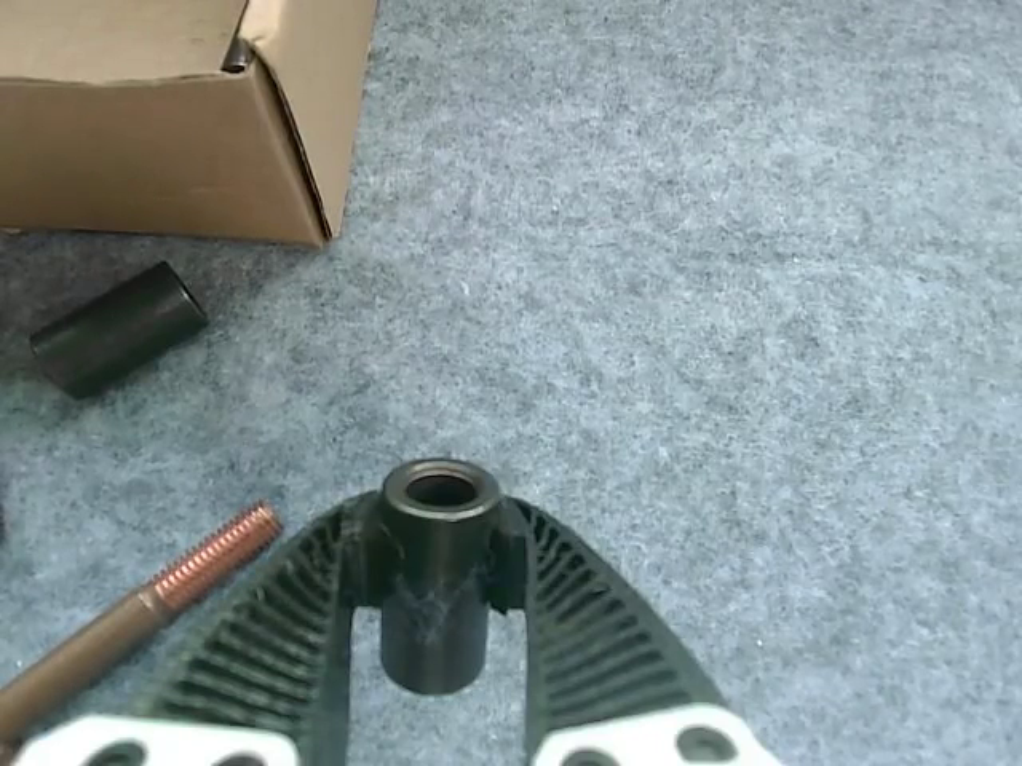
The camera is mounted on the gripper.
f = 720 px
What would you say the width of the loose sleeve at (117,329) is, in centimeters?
1.8 cm
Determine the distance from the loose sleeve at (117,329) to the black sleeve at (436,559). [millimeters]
101 mm
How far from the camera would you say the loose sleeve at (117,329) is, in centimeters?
16.2 cm
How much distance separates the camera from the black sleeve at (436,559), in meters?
0.106 m
